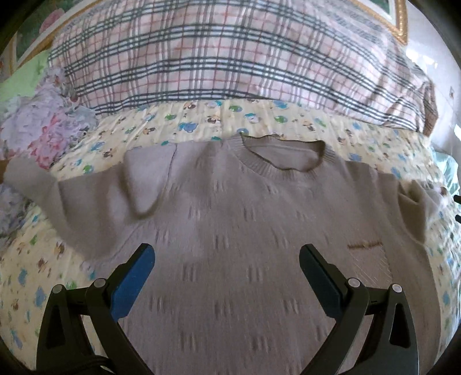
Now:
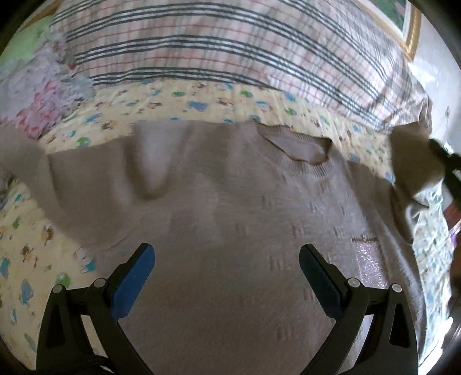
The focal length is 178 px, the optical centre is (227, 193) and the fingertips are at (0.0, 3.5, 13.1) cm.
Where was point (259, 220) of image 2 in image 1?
[241, 233]
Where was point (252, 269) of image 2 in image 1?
[230, 280]
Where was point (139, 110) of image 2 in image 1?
[135, 136]
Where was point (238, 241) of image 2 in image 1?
[219, 255]
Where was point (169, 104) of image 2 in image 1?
[162, 128]
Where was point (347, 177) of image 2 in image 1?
[345, 179]
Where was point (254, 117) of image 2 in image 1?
[241, 131]
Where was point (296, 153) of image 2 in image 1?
[284, 162]
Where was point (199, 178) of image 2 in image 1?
[184, 196]
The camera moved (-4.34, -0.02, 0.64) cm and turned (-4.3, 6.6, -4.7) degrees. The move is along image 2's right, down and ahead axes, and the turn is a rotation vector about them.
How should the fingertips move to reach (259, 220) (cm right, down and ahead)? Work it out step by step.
Match in image 1: (241, 233)
Lens distortion: small
Corrected for the turn = (241, 233) rotated by (4.3, -6.6, 4.7) degrees = (218, 219)
Shift in x = 218 - 259 = -41 px
Pixels from centre = 218 - 227 = -9 px
Depth = (focal length * move right - pixels from centre * move ahead) / shift = (178 * (-4.34) - (-9) * 0.64) / (-41) = (-772.52 - (-5.76)) / (-41) = -766.76 / (-41) = 18.7 cm
Right of the camera ~ 3.5 cm
Down from the camera ~ 2.9 cm
Offset = (right, down, depth) - fingertips = (3.5, 2.9, 18.7) - (0.0, 3.5, 13.1) = (3.5, -0.6, 5.6) cm
Between the fingers? no
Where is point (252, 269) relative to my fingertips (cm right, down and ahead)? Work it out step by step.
Match in image 1: (230, 280)
Lens distortion: small
Corrected for the turn = (230, 280) rotated by (4.3, -6.6, 4.7) degrees = (203, 264)
Shift in x = 203 - 252 = -49 px
Pixels from centre = 203 - 227 = -24 px
Depth = (focal length * move right - pixels from centre * move ahead) / shift = (178 * (-4.34) - (-24) * 0.64) / (-49) = (-772.52 - (-15.36)) / (-49) = -757.16 / (-49) = 15.5 cm
Right of the camera ~ 2.4 cm
Down from the camera ~ 7.1 cm
Offset = (right, down, depth) - fingertips = (2.4, 7.1, 15.5) - (0.0, 3.5, 13.1) = (2.4, 3.6, 2.4) cm
Between the fingers? no
